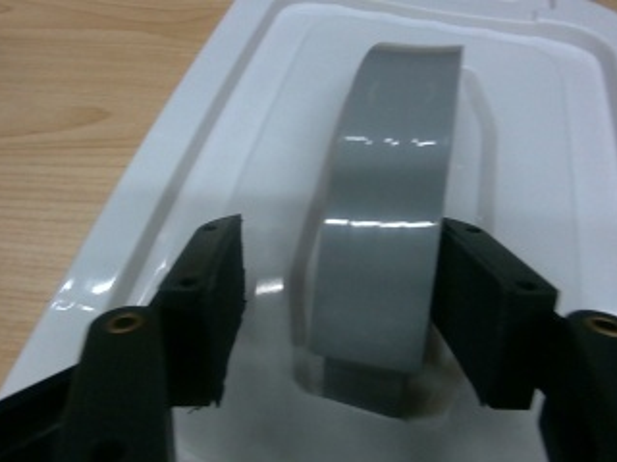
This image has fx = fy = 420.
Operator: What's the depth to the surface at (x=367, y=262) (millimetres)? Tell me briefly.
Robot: Measured from the camera, the surface at (x=367, y=262) is 87 millimetres away.
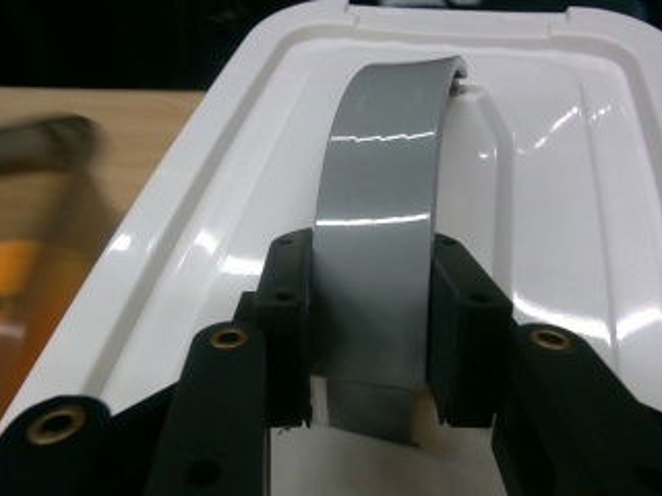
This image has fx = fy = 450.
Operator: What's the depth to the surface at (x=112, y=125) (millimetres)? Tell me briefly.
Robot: Measured from the camera, the surface at (x=112, y=125) is 485 millimetres away.
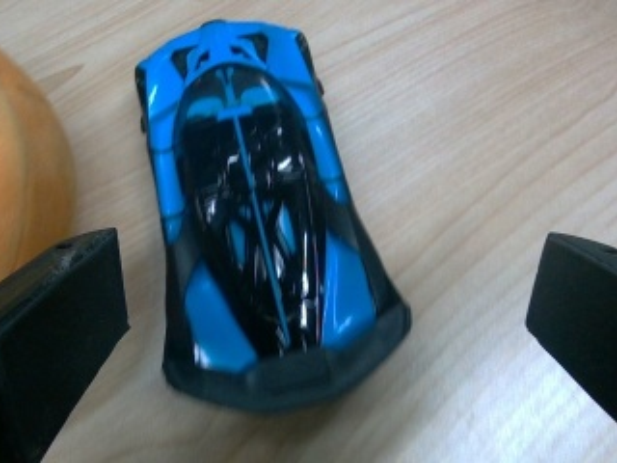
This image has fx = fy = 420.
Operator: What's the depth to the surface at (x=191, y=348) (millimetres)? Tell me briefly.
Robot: Measured from the camera, the surface at (x=191, y=348) is 113 millimetres away.
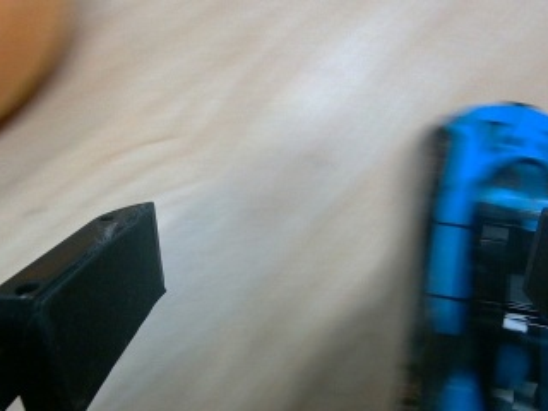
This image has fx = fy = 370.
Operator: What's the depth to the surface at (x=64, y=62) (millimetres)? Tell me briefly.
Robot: Measured from the camera, the surface at (x=64, y=62) is 192 millimetres away.
